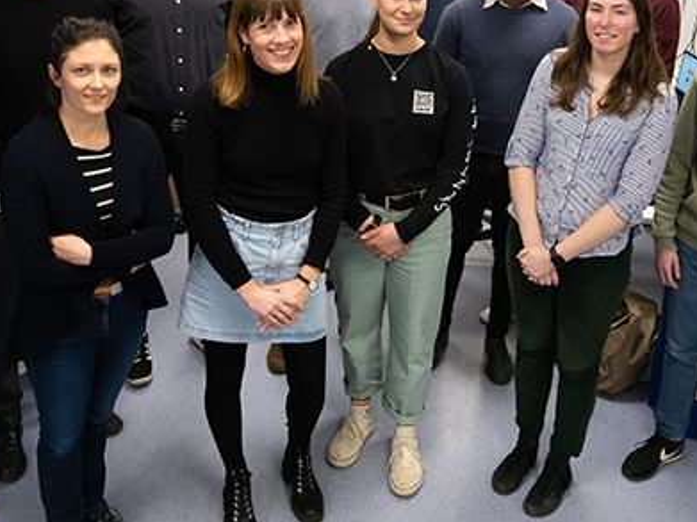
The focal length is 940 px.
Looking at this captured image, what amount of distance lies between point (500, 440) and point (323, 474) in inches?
23.4

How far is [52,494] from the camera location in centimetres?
231

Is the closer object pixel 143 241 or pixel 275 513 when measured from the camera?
pixel 143 241

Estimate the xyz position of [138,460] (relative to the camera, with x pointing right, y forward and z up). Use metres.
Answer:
(-0.63, 2.90, -0.59)

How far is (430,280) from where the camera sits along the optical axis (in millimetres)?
2621

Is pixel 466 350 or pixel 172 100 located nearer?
pixel 172 100

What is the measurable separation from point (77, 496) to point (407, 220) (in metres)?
1.05

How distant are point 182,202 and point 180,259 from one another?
1.84 metres

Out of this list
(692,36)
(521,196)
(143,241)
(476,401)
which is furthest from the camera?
(692,36)

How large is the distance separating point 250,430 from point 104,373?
877 millimetres

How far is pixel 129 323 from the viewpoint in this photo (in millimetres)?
2227

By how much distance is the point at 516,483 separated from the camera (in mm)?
2842

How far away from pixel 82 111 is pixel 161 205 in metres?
0.28

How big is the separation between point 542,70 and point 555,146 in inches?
8.2

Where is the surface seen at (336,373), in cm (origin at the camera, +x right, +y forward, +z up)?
(-4, 338, -40)

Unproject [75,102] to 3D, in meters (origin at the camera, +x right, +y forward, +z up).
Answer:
(-0.57, 1.98, 0.33)

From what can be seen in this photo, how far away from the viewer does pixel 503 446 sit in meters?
3.05

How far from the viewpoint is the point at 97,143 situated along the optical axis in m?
2.03

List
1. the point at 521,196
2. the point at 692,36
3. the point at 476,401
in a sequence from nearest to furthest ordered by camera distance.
the point at 521,196 → the point at 476,401 → the point at 692,36

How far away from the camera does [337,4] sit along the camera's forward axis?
2938mm

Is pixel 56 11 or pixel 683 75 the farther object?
pixel 683 75

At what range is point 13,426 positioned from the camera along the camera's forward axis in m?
2.83

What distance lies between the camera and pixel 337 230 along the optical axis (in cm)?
241
